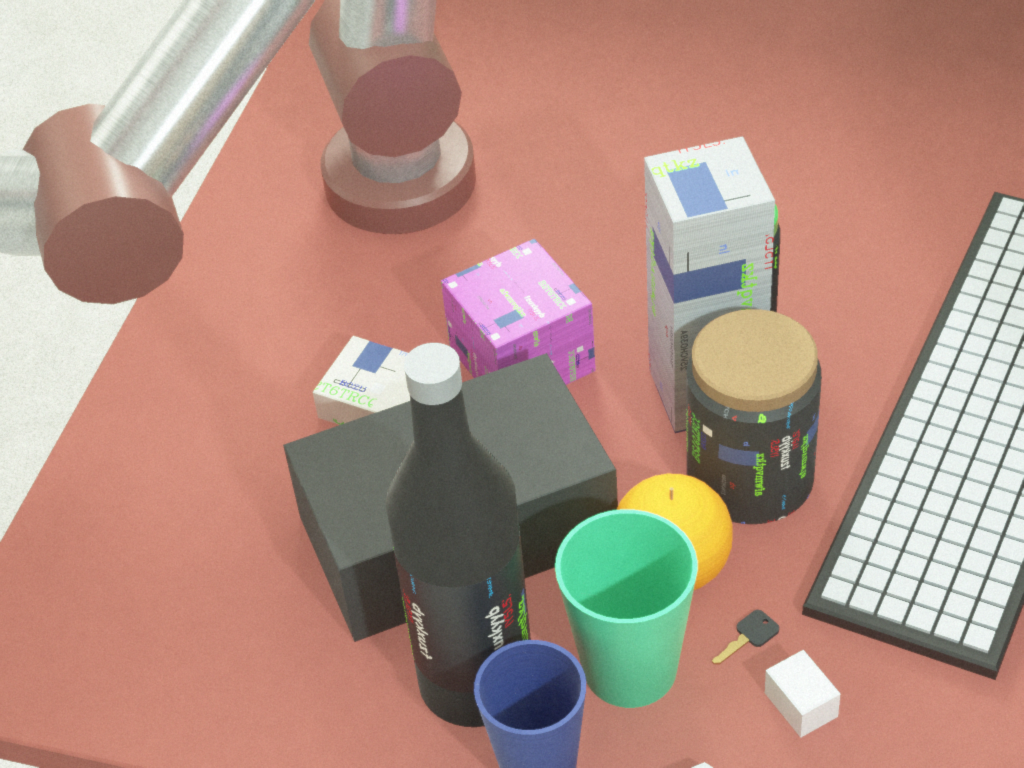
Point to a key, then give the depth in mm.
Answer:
[750, 634], 1275 mm

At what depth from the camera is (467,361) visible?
1.445 metres

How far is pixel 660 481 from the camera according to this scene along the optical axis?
1.279 m

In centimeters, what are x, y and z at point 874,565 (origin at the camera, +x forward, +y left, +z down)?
(129.1, -24.0, 12.0)

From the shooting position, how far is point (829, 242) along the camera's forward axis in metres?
1.522

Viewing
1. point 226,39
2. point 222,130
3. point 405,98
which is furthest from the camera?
point 222,130

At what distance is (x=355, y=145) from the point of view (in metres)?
1.540

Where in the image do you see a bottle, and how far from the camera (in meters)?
(453, 541), 1.105 meters

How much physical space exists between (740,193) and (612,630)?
300 millimetres

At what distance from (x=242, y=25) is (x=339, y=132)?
0.955ft

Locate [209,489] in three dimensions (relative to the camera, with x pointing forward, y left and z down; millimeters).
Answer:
(1393, 217, 76)

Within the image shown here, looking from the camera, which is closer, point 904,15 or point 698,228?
point 698,228

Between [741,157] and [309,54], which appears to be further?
[309,54]

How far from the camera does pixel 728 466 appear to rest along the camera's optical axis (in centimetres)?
129.3

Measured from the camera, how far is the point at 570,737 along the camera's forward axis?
115.6 cm

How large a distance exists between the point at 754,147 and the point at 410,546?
62.0 cm

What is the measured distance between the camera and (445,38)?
1729 millimetres

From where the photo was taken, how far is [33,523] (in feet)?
4.538

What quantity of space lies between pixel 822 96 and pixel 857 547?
491mm
